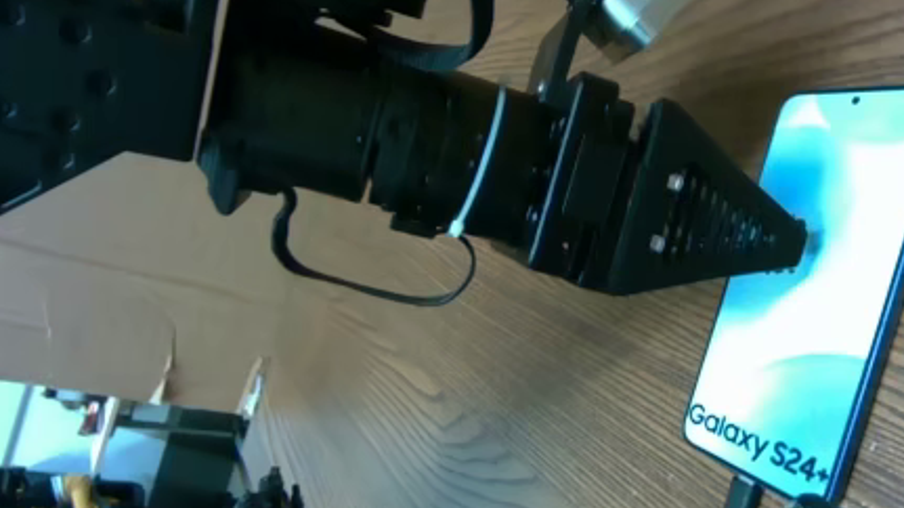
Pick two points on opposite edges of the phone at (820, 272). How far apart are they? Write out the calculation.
Actual span ≈ 15.7 cm
Endpoints: (756, 479), (879, 88)
Apparent span = √((879 − 756)² + (479 − 88)²) = 410 px
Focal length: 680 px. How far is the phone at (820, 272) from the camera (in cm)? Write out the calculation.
Depth = focal length × actual span ÷ apparent span = 680 × 15.7 ÷ 410 = 26.0 cm
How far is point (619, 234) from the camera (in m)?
0.217
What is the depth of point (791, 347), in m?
0.264
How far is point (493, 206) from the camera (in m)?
0.230
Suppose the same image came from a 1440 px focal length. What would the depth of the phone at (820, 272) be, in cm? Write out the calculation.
Depth = focal length × actual span ÷ apparent span = 1440 × 15.7 ÷ 410 = 55.1 cm
